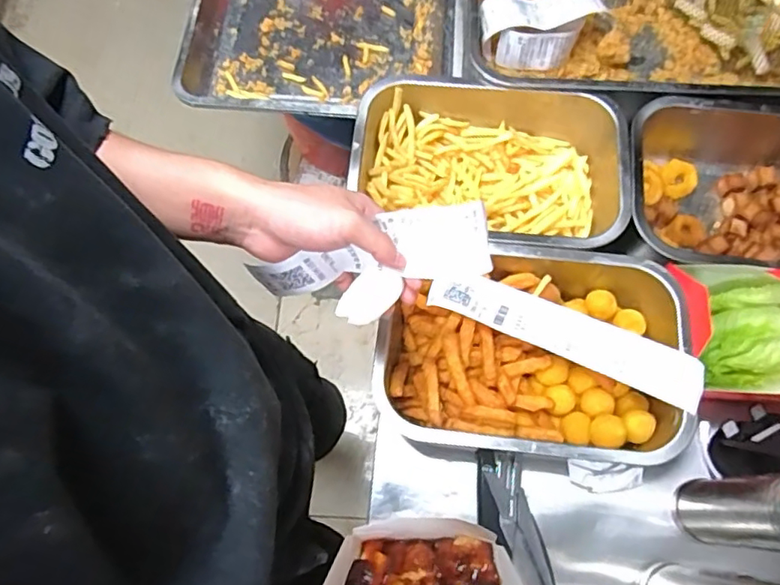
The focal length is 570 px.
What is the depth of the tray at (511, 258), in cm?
61.3
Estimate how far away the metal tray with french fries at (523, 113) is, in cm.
69.4
